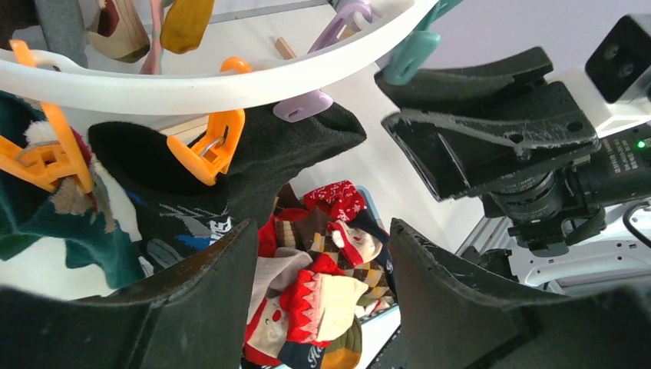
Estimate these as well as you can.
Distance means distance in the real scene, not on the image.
So how far is the spot at (583, 49) from the spot at (451, 58)? about 262 millimetres
Tell me how much more distant the spot at (388, 110) is than the spot at (489, 87). about 622 millimetres
I want to know how far the spot at (607, 201) is from the camera. about 256 millimetres
